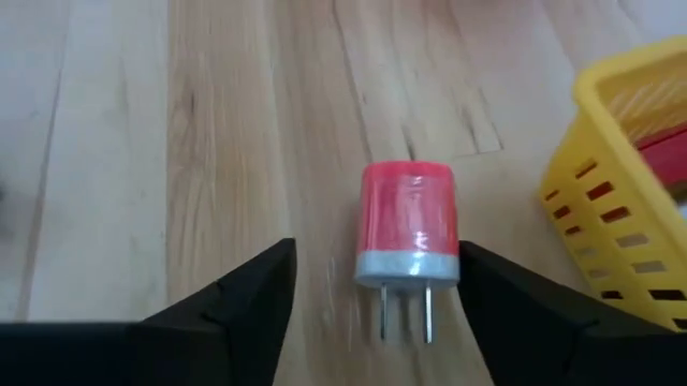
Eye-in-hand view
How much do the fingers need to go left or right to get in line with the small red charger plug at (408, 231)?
Right: 0.3 in
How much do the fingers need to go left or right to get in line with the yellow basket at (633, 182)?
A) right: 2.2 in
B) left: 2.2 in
A
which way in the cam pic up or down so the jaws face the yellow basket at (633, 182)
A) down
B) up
B
